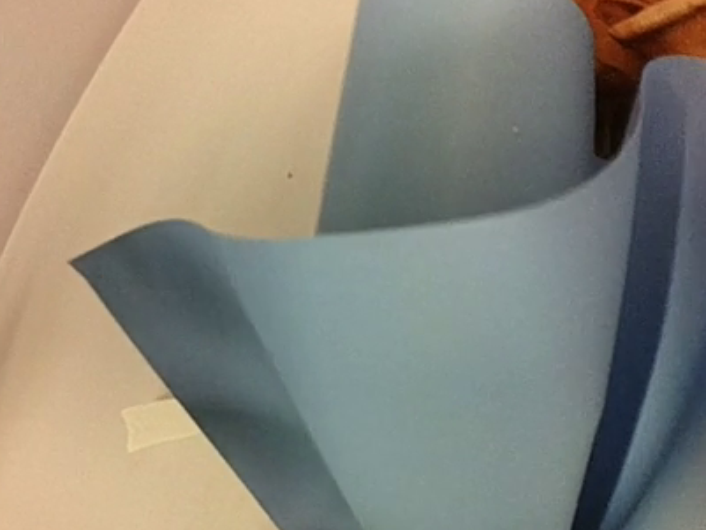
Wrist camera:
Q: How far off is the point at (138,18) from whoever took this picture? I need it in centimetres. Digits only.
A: 51.1
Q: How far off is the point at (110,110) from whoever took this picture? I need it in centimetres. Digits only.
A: 46.2
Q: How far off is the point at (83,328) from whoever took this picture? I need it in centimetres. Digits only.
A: 35.9
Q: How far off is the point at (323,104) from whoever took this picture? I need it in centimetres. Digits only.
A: 29.4
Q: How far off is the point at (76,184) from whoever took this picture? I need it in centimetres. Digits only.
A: 44.7
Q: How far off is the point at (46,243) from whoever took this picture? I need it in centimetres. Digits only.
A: 44.5
